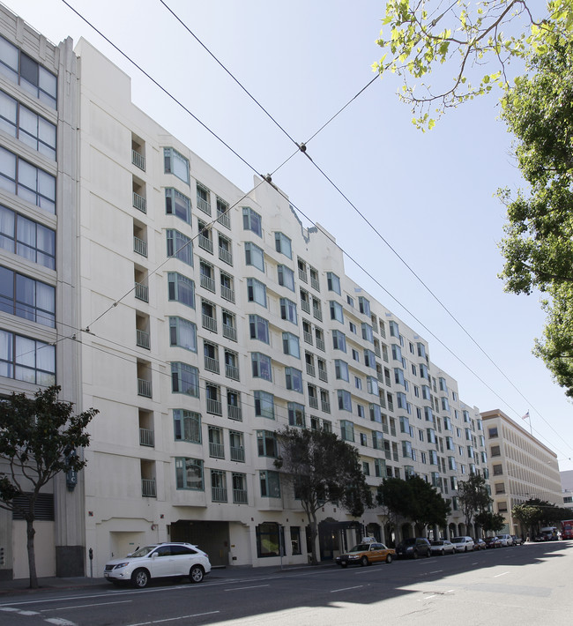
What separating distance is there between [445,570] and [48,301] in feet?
66.8

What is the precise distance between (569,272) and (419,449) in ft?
190

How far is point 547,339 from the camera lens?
25.8 m

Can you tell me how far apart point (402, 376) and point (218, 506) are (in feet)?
125

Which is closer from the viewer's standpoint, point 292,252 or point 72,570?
point 72,570

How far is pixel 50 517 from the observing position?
93.4 ft

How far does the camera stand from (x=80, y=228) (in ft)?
107

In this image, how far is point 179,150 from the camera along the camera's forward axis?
4094cm

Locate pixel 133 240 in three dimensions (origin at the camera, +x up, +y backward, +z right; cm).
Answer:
(386, -3600, -812)

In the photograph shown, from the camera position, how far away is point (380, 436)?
63.6 meters

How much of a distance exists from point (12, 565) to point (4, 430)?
20.4ft

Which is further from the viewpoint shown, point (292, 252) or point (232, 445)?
point (292, 252)

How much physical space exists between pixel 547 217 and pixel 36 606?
1633 cm

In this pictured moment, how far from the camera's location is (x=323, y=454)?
41.7 meters

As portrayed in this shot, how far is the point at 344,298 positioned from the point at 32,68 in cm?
3611

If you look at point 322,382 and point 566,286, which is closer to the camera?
point 566,286

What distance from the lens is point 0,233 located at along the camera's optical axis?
28.4m

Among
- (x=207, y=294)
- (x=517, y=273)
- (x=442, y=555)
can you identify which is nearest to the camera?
(x=517, y=273)

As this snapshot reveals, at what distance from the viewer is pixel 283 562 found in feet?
141

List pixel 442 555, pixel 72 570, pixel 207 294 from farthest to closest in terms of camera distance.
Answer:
pixel 442 555, pixel 207 294, pixel 72 570

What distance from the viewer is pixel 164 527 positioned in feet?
110

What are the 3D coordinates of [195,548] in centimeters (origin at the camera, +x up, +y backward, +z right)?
(-869, -2498, -336)

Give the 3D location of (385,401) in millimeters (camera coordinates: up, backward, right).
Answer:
(-8885, -68000, 9946)
